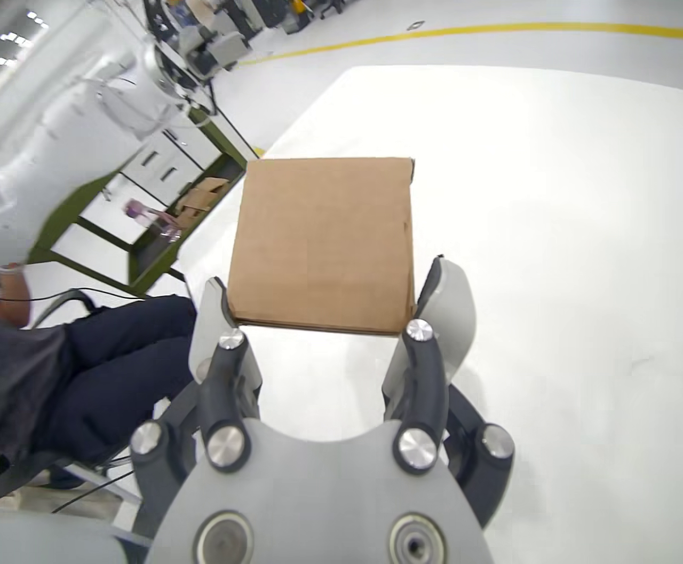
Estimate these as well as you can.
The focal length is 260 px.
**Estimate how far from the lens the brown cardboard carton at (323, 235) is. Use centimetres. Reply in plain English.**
The estimated depth of the brown cardboard carton at (323, 235) from the camera is 11.3 cm.

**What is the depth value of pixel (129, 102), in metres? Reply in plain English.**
Pixel (129, 102) appears at a camera distance of 0.321 m.

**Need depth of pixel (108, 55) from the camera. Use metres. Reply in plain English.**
The distance from the camera to pixel (108, 55) is 0.296 m.

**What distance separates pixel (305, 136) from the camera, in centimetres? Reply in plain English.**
The range from the camera to pixel (305, 136) is 51.8 cm.

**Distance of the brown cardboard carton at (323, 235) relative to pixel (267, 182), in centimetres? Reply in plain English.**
Pixel (267, 182) and the brown cardboard carton at (323, 235) sit about 3.9 cm from each other.

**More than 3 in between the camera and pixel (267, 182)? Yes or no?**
Yes.

